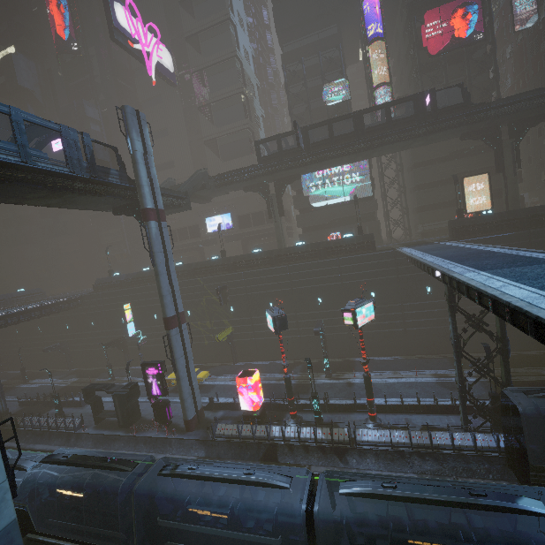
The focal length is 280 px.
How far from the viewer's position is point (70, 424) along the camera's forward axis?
28.3 m

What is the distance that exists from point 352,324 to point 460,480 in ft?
33.8

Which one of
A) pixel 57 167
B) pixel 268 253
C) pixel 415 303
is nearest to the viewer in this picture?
pixel 57 167

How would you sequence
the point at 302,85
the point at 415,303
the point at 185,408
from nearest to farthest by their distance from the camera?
the point at 185,408 → the point at 415,303 → the point at 302,85

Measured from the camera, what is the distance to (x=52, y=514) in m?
15.2

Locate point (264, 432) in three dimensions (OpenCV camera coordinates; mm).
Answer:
(-605, 12360, 22040)

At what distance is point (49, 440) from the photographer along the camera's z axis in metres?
28.1

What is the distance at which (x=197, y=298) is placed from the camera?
38754 mm

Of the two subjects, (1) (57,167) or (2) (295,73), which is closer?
(1) (57,167)

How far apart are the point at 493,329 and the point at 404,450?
59.9 feet

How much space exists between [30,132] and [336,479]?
30616mm

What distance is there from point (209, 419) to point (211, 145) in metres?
45.0

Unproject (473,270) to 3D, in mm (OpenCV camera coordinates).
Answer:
(8430, -85, 11858)

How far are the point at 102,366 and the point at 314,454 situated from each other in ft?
130

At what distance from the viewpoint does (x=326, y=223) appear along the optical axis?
4393 cm

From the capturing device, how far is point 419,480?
54.7 feet

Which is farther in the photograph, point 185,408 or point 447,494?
point 185,408

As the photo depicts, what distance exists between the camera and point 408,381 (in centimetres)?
2657

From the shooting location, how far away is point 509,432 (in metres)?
15.4

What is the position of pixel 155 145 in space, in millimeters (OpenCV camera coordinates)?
(-22442, -24561, 54227)

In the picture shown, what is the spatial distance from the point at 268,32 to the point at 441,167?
66.9 m

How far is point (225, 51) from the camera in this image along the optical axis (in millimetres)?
47883

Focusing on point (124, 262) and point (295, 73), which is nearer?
point (295, 73)
